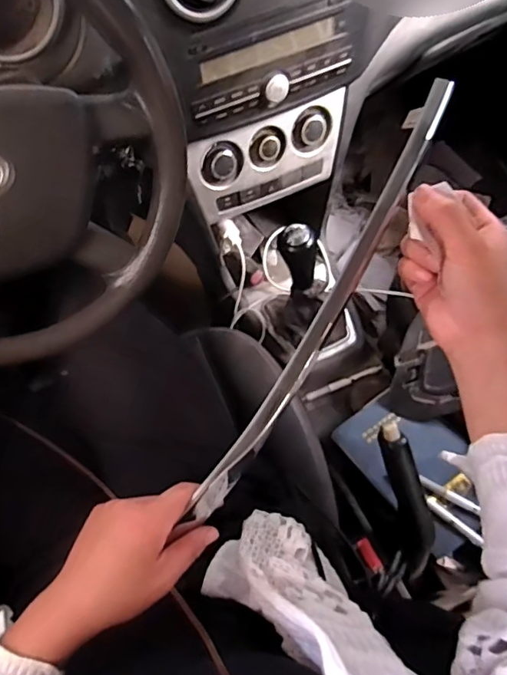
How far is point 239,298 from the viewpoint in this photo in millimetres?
815

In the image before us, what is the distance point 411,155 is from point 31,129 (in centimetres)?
30.7

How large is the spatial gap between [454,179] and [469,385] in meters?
1.051

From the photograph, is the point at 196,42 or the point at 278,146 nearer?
the point at 196,42

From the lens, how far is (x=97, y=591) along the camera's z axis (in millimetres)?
328

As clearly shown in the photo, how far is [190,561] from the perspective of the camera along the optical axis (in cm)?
37.0

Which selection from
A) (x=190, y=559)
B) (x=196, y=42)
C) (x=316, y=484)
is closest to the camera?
(x=190, y=559)

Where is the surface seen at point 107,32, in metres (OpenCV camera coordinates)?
(-0.124, -0.252, 0.420)

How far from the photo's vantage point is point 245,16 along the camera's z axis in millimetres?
562

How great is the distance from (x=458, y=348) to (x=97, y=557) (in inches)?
11.93

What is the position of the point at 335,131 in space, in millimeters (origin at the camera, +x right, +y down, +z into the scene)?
(108, -287, 746)

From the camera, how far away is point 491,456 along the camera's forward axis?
1.272 ft

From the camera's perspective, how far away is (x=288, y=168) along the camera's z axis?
29.37 inches

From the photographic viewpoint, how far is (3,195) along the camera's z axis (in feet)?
1.361

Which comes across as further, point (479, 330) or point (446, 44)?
point (446, 44)

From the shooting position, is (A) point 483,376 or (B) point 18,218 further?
(B) point 18,218

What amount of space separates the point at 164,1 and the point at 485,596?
616mm

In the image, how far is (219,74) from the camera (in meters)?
0.590

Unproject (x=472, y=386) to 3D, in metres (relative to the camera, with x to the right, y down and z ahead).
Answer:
(0.157, 0.037, 0.391)

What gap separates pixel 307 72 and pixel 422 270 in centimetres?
35.4

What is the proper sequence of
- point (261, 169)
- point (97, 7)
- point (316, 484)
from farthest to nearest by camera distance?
point (261, 169) > point (316, 484) > point (97, 7)

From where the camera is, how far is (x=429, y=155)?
1.322 metres

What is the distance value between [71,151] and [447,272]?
315mm
